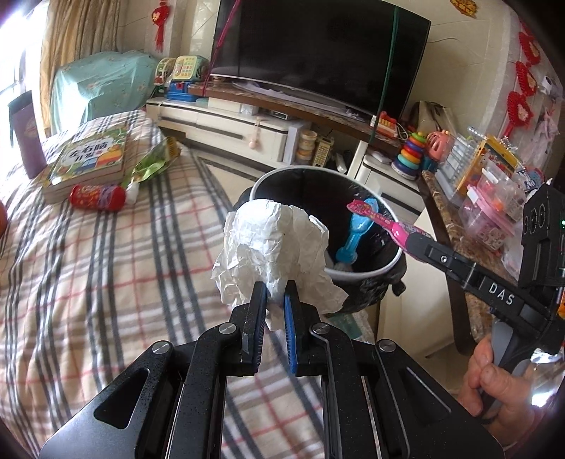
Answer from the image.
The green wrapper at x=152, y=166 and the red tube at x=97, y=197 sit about 8.9 centimeters from each other.
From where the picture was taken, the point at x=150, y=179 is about 27.4 centimeters away.
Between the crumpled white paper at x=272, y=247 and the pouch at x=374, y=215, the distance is 12.0 centimeters.
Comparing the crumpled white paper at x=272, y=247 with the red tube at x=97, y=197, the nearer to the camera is the crumpled white paper.
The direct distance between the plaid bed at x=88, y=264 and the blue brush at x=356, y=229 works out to 34.5 centimeters.
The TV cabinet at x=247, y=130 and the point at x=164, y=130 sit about 74.2 centimeters from each other.
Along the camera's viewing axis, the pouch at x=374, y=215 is 18.4 centimeters out.
